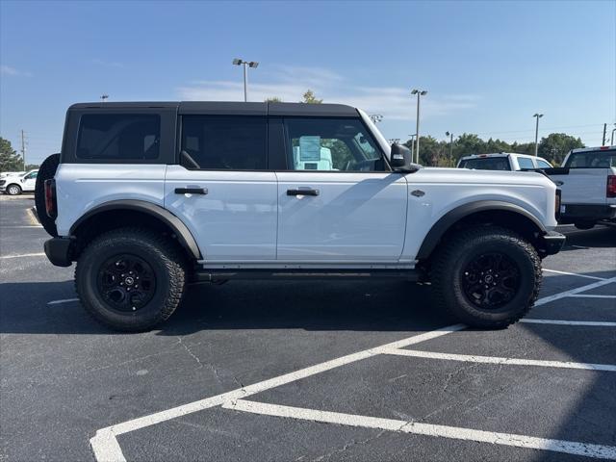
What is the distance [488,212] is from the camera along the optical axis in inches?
163

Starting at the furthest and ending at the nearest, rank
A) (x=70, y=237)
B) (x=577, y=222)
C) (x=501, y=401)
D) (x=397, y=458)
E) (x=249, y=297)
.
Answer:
(x=577, y=222) > (x=249, y=297) > (x=70, y=237) > (x=501, y=401) > (x=397, y=458)

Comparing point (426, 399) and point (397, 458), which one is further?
point (426, 399)

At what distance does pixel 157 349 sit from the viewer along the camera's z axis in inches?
147

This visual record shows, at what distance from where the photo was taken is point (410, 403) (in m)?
2.86

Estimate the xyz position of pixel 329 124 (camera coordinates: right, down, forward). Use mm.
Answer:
(202, -993, 4168)

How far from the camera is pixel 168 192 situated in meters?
3.92

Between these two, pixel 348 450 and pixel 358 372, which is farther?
pixel 358 372

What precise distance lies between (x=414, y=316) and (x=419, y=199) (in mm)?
1277

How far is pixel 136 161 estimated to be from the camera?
4.01 m

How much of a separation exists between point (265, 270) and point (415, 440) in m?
2.08

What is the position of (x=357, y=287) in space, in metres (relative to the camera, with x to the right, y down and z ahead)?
(0.63, 0.72, 5.67)

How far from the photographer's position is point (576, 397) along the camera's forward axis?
293 cm

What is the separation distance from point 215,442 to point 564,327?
3420 mm

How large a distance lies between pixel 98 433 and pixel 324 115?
306cm

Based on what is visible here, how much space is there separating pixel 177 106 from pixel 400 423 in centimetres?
322

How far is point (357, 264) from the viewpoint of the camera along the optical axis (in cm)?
417

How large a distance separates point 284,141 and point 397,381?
89.6 inches

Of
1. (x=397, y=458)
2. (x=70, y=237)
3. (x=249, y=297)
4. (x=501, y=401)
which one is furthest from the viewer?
(x=249, y=297)

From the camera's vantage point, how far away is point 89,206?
3902mm

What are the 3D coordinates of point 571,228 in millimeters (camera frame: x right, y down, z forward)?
(6886, -63, 11672)

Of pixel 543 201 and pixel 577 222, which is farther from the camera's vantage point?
pixel 577 222

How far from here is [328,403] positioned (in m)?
2.85
